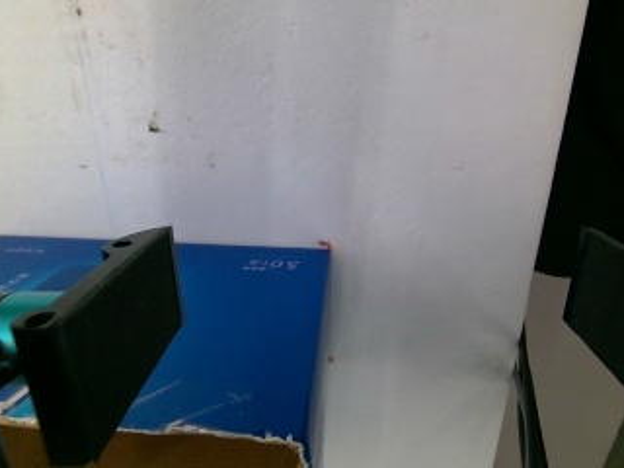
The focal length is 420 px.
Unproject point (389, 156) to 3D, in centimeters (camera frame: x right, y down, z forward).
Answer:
(4.9, -4.9, 26.7)

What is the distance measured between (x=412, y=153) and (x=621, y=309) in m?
0.198

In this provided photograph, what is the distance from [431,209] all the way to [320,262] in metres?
0.081

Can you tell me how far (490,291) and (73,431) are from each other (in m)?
0.278

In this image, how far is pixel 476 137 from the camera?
0.257 m

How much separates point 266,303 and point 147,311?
13.9 cm

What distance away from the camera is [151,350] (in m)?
0.091

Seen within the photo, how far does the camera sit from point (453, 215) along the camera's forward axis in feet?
0.905

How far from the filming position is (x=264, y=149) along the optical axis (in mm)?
273

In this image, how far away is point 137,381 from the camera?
3.36 inches

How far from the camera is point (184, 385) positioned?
17.0cm

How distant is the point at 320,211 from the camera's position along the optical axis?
284mm

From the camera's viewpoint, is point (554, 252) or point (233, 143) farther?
point (554, 252)

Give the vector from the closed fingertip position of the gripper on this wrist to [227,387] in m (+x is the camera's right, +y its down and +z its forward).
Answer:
(-0.049, 0.053, 0.056)

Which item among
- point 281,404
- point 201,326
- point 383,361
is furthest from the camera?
point 383,361

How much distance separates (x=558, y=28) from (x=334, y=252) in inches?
7.50

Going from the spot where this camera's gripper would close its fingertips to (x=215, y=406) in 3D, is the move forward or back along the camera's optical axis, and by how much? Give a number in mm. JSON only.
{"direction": "forward", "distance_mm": 47}

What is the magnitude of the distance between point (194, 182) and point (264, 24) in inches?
4.25

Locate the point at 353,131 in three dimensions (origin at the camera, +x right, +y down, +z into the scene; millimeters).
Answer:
(26, -64, 263)

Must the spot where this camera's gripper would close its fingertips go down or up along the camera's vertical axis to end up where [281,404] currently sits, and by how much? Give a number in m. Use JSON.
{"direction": "down", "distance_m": 0.056}

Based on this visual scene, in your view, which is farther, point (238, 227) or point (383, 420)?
point (383, 420)

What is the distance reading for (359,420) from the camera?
342 mm

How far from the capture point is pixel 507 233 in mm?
277

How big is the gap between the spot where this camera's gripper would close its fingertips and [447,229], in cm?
18.3

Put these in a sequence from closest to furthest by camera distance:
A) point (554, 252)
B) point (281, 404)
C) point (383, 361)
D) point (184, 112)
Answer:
point (281, 404), point (184, 112), point (383, 361), point (554, 252)

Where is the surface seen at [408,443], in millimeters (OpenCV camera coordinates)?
(80, 174, 346)
